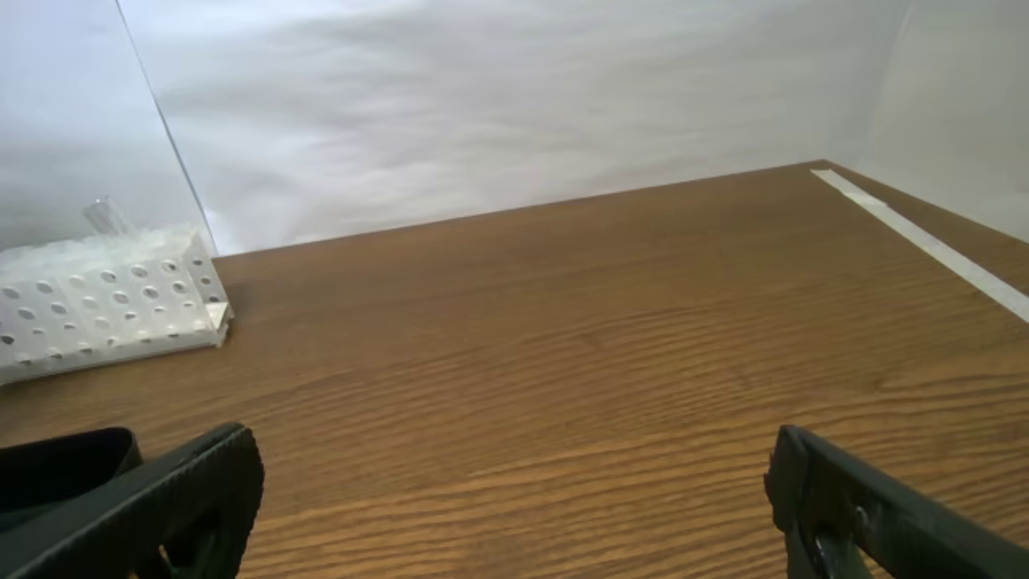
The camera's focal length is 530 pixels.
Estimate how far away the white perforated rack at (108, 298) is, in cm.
44.2
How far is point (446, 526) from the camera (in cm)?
28.5
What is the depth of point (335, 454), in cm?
33.6
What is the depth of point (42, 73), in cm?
48.7
